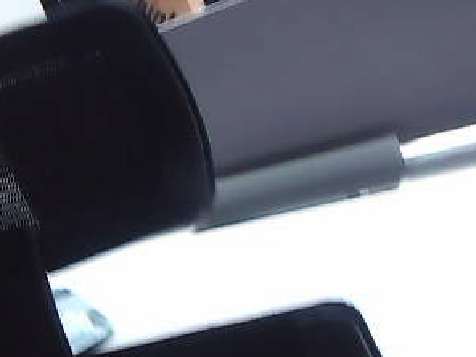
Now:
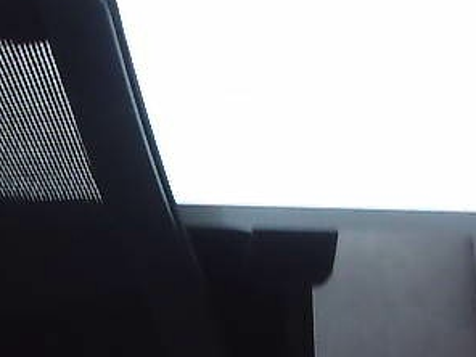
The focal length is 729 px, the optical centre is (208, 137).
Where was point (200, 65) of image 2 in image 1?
[440, 309]
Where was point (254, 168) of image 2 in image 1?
out of view
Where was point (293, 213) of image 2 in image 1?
out of view
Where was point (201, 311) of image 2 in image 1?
out of view
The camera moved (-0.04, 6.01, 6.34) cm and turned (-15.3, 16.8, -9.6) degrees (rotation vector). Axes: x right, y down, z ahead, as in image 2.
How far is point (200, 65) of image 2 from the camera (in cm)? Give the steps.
Match in image 1: (440, 309)
Lens distortion: small
Without the rotation = (440, 309) rotated by (15.3, -16.8, 9.6) degrees = (202, 124)
Shift in y = 124 - 65 = 59 px
Pixels from centre = 124 - 137 = -13 px
Depth = (focal length * move down - pixels from centre * move ahead) / shift = (729 * 6.01 - (-13) * 6.34) / 59 = (4381.29 - (-82.42)) / 59 = 4463.71 / 59 = 75.7 cm
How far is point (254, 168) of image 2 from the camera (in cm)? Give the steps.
Match in image 1: out of view, so can't triangulate
Depth by eye ~ 59.6 cm
